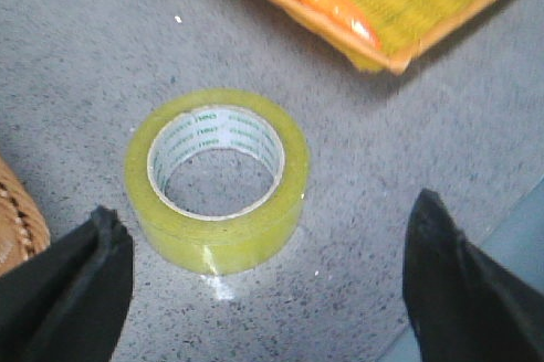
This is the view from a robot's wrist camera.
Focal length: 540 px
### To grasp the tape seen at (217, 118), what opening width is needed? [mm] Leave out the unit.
106

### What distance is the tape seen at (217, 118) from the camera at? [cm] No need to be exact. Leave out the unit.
36

